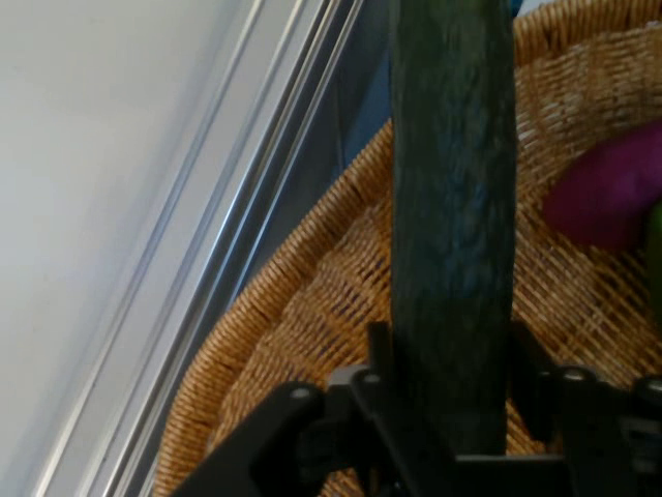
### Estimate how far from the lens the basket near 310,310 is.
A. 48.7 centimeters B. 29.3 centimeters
B

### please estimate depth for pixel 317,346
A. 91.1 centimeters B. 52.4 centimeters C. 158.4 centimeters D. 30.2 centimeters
D

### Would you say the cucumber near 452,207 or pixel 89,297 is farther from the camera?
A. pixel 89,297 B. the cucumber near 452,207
A

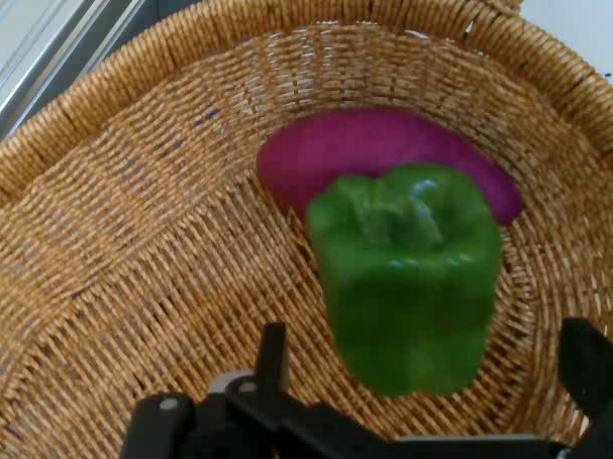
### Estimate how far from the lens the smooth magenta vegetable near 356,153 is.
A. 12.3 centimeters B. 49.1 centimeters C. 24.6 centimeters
C

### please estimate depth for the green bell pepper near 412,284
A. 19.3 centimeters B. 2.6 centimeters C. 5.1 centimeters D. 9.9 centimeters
A

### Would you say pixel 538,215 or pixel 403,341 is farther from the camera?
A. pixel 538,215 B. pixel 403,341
A

